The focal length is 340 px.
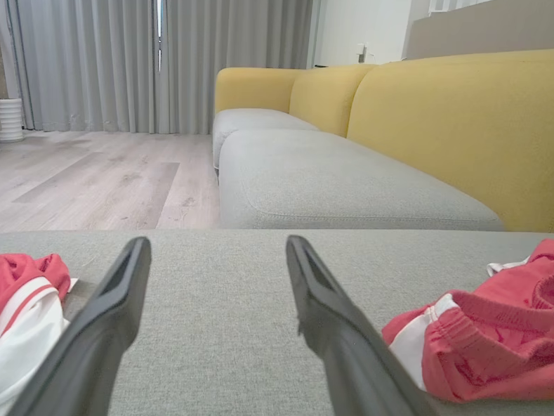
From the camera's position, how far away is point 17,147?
2.44 metres

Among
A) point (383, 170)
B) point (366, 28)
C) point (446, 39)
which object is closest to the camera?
point (383, 170)

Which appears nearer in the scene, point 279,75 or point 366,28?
point 366,28

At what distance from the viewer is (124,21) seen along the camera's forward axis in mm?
3122

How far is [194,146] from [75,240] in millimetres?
2648

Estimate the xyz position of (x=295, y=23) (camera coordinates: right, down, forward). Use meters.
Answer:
(0.175, -1.792, 3.456)

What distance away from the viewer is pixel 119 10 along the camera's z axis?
308.3 centimetres

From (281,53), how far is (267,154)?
9.263 feet

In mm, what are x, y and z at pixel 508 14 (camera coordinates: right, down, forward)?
(765, -645, 1271)

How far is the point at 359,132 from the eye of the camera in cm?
160.6

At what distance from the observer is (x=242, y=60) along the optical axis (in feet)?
11.35

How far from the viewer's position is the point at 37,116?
3180mm

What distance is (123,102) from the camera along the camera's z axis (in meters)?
3.34

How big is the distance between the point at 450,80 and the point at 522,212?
1.499 ft

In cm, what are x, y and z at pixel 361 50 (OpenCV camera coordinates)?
(52.9, -100.3, 232.9)

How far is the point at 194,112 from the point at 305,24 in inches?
53.68

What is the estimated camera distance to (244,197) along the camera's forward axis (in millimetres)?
770

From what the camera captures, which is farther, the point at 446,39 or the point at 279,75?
the point at 279,75

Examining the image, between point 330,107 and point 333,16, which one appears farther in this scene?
point 333,16

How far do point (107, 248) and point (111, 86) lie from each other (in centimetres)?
347.6

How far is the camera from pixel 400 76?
1.35 meters

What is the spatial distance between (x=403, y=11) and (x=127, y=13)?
8.320ft

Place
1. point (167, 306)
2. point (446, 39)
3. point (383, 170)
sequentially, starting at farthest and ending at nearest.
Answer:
1. point (446, 39)
2. point (383, 170)
3. point (167, 306)
